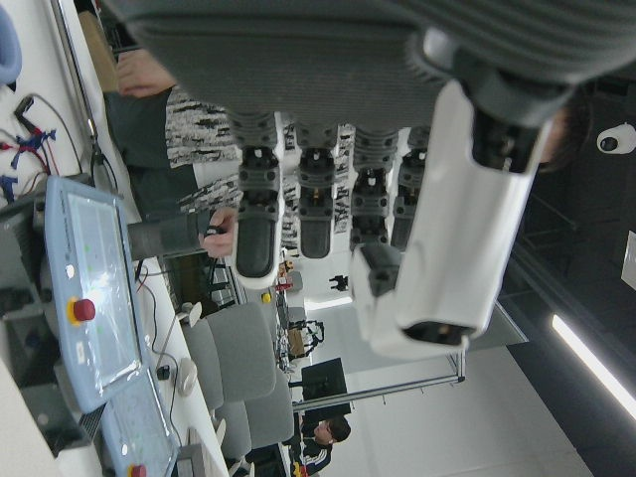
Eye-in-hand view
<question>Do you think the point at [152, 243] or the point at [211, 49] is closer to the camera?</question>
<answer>point at [211, 49]</answer>
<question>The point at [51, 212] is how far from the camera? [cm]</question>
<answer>54.7</answer>
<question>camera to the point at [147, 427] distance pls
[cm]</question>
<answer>82.0</answer>
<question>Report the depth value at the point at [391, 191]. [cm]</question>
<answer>20.5</answer>
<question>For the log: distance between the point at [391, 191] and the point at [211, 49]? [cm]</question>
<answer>13.8</answer>
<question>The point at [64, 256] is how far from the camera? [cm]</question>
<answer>56.2</answer>
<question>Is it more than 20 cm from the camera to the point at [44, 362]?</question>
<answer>Yes.</answer>
